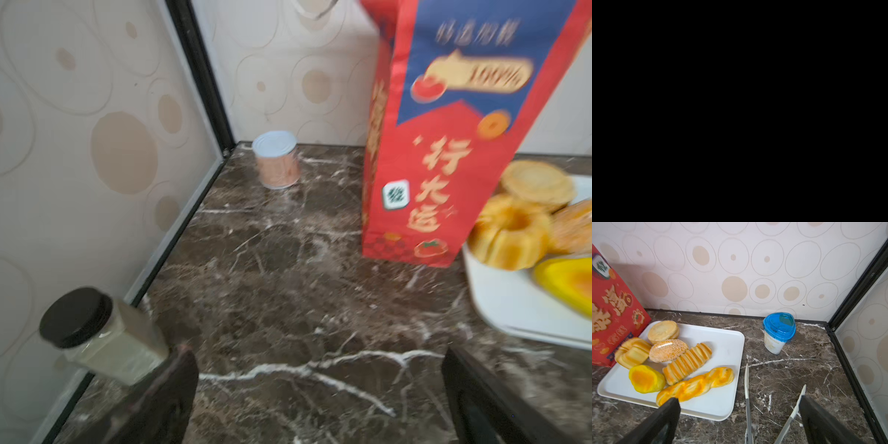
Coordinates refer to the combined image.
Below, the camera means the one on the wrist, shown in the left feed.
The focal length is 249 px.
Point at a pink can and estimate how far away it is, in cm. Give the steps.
Position in the image: (277, 159)
Edges: (256, 162), (298, 157)
Span in the image = sqrt((298 - 256)^2 + (162 - 157)^2) = 42 px
True span: about 7.0 cm
Depth = focal length * true span / span in the image = 249 * 7.0 / 42 = 41.5 cm
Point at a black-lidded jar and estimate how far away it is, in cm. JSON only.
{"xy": [95, 334], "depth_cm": 19.3}
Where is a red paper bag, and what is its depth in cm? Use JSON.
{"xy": [441, 134], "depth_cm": 20.9}
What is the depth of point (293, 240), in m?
0.362
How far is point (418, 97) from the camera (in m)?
0.193
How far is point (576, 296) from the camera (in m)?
0.260
